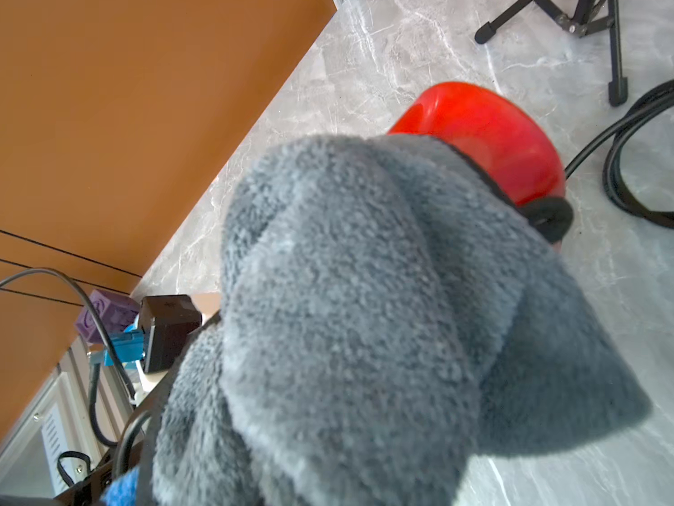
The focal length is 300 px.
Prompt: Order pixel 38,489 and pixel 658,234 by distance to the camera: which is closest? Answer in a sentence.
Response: Of pixel 38,489 and pixel 658,234, the lower depth value goes to pixel 658,234.

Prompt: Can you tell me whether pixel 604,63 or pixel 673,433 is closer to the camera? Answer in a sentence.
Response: Of pixel 604,63 and pixel 673,433, the camera is closer to pixel 673,433.

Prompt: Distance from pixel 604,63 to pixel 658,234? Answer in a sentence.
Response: A straight line from pixel 658,234 to pixel 604,63 would be 0.17 m long.

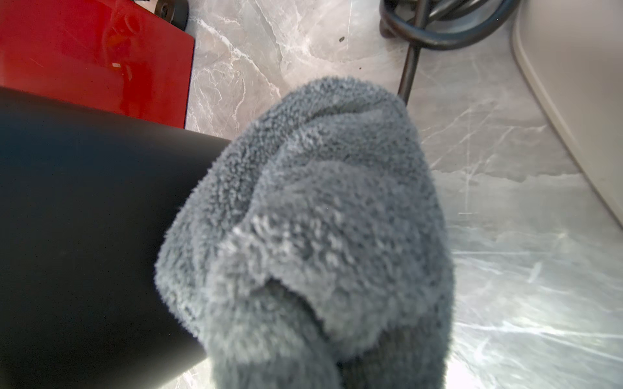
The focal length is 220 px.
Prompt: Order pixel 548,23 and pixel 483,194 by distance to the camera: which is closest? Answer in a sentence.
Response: Of pixel 548,23 and pixel 483,194, the lower depth value goes to pixel 548,23.

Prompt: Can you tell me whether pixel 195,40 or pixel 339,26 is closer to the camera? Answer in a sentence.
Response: Of pixel 195,40 and pixel 339,26, the camera is closer to pixel 339,26.

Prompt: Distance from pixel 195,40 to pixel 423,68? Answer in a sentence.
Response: A straight line from pixel 423,68 to pixel 195,40 would be 0.29 m long.

